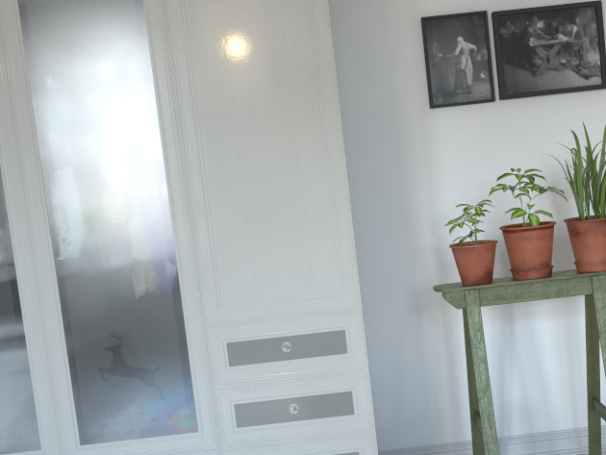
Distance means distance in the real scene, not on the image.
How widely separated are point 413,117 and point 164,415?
2408 mm

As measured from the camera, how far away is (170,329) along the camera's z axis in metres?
5.10

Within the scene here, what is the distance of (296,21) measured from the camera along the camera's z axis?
2.53 meters

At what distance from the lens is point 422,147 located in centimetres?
326

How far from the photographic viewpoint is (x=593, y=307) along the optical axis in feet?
9.41

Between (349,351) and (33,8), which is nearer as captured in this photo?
(349,351)

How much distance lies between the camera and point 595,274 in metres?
2.73

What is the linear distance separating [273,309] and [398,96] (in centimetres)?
111

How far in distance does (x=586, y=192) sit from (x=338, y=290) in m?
0.91

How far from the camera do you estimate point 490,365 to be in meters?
3.30

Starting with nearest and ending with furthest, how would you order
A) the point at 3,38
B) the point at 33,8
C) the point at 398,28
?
the point at 3,38 < the point at 398,28 < the point at 33,8

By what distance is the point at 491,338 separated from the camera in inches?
130

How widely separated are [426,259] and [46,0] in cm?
331

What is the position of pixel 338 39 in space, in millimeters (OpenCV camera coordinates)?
(135, -712, 3256)

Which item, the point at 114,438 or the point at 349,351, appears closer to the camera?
the point at 349,351

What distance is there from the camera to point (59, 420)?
2.63 metres

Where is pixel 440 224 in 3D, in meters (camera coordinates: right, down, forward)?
(0.53, -0.01, 3.28)

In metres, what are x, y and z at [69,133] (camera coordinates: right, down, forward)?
(-1.38, -0.56, 5.21)

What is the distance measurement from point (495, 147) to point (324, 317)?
3.67 ft

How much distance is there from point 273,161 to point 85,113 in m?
3.05

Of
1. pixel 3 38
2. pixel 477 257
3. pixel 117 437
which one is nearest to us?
pixel 3 38

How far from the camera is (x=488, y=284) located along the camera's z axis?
9.07 feet
